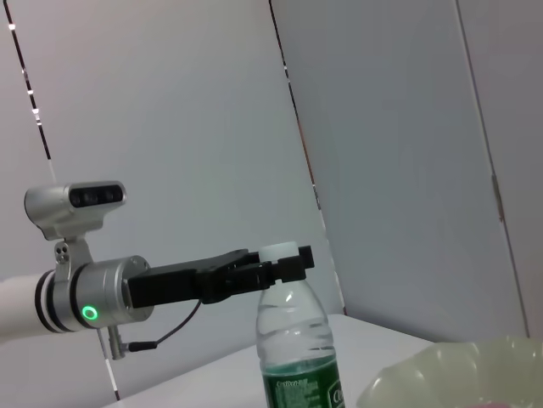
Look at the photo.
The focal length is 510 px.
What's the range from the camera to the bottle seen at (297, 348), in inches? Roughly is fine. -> It's about 15 inches away.
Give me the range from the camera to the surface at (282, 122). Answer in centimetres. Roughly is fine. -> 89 centimetres.
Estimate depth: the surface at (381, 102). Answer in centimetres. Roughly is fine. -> The camera is 68 centimetres from the surface at (381, 102).
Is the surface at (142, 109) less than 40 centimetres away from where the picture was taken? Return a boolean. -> false
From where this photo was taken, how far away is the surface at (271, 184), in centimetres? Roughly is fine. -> It's about 88 centimetres away.
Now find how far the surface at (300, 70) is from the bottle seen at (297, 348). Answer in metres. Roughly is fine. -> The distance is about 0.57 metres.
